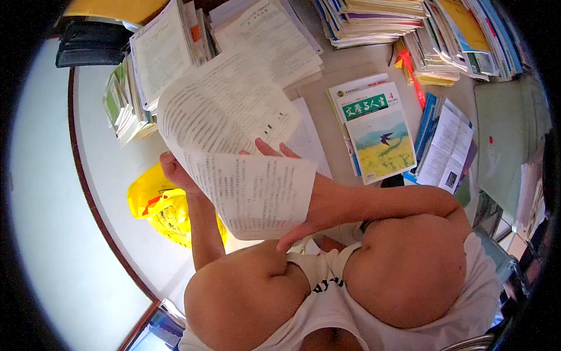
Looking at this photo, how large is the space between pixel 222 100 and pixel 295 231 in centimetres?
26.7

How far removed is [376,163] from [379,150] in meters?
0.039

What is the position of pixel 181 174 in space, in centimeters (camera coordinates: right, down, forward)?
(-17.9, -0.1, 27.6)

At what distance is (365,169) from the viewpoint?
478mm

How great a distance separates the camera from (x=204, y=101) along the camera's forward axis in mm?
243

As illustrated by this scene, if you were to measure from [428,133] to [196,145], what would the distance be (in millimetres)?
651

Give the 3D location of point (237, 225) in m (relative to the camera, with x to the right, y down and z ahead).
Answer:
(-0.073, 0.078, 0.265)

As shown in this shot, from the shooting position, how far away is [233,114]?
1.074ft

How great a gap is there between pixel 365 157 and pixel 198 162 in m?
0.432

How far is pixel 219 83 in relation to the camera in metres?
0.299

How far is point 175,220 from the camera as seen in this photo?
58.3 centimetres

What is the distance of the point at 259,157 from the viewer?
0.677 ft

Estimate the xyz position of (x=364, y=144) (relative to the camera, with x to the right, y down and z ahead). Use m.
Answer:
(0.224, -0.085, 0.458)

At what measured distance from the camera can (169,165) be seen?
10.09 inches

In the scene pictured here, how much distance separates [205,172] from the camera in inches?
8.00

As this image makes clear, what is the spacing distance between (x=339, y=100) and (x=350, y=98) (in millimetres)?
30

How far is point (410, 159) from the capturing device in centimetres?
44.1

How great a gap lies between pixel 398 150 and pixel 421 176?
0.496 ft
